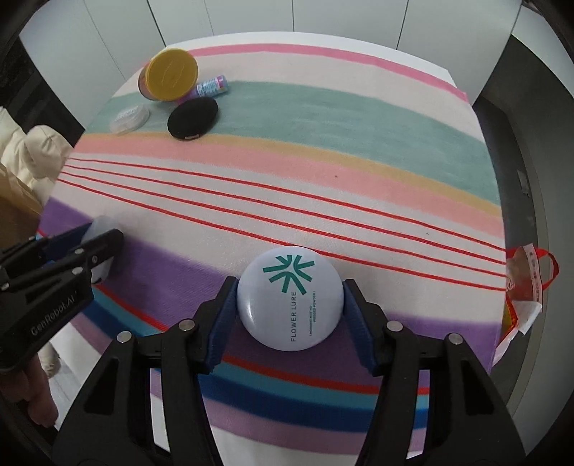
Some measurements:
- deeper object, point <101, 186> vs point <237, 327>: Point <101, 186>.
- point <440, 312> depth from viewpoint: 4.6 inches.
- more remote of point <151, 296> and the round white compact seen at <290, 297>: Point <151, 296>.
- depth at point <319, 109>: 7.1 inches.
